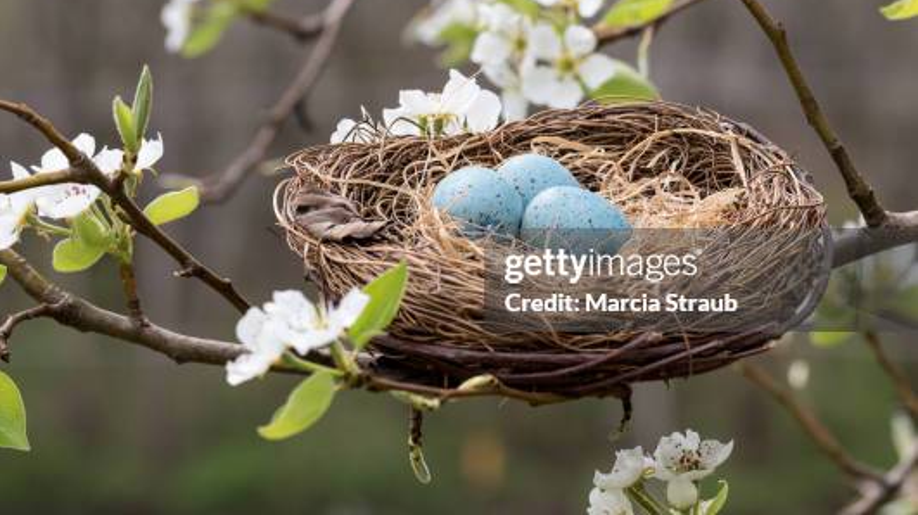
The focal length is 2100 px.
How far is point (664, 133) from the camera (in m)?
0.590
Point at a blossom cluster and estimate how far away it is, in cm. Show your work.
Pixel: (528, 28)
Edge pixels: (424, 12), (612, 61)
Size in pixels = sqrt((612 - 424)^2 + (61 - 12)^2) = 194 px
Physical size: about 5.6 cm
Depth = focal length * physical size / size in pixels = 2100 * 5.6 / 194 = 60.6 cm
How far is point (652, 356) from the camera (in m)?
0.455
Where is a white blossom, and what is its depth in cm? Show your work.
Pixel: (289, 330)
Edge pixels: (227, 365), (367, 296)
Size in pixels = sqrt((367 - 227)^2 + (365 - 296)^2) = 156 px
Physical size: about 3.0 cm
Depth = focal length * physical size / size in pixels = 2100 * 3.0 / 156 = 40.4 cm
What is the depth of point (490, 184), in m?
0.572
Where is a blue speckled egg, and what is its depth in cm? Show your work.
Pixel: (574, 222)
Edge pixels: (524, 216), (630, 228)
Size in pixels = sqrt((630 - 524)^2 + (228 - 216)^2) = 107 px
Physical size: about 2.8 cm
Depth = focal length * physical size / size in pixels = 2100 * 2.8 / 107 = 55.0 cm
